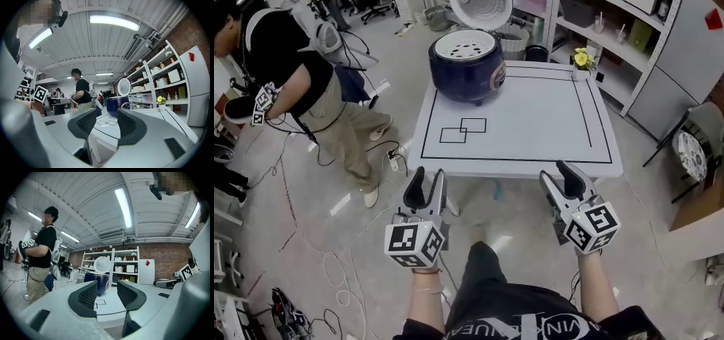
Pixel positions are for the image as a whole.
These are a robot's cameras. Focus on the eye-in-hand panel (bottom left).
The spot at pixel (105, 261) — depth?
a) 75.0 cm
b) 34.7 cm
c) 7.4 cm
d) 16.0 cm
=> a
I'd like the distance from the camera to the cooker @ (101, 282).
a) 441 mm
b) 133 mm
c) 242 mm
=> a
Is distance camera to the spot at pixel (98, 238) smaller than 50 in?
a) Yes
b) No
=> b
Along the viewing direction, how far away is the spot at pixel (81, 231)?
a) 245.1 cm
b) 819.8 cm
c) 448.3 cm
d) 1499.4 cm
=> a
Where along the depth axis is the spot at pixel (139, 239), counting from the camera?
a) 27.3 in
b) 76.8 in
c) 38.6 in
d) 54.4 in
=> b
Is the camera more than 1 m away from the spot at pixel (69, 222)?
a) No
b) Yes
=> b
